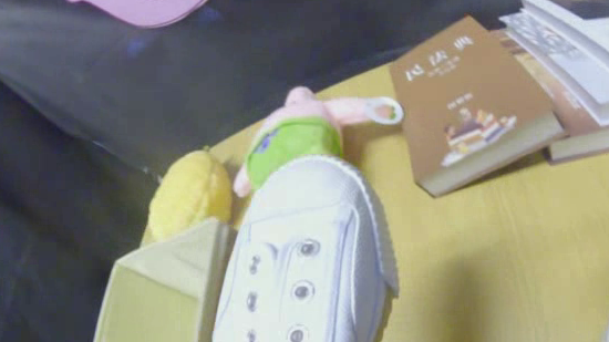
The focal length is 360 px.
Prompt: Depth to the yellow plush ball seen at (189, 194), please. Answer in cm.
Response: 54.9 centimeters or so.

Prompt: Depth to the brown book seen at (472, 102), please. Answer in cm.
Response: 35.9 centimeters or so.

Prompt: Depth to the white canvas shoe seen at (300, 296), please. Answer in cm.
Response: 12.2 centimeters or so.

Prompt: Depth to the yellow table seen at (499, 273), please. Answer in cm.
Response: 28.0 centimeters or so.

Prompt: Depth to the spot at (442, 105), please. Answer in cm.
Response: 39.6 centimeters or so.

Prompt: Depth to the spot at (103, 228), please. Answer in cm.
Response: 85.4 centimeters or so.

